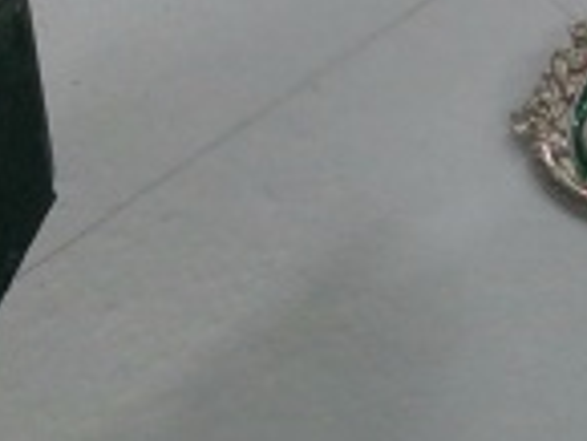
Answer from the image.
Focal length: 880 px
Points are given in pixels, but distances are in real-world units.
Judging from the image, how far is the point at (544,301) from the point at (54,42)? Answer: 0.106 metres
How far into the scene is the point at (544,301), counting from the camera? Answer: 0.139 metres
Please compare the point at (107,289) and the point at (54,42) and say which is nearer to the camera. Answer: the point at (107,289)
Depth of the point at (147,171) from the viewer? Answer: 0.159 metres
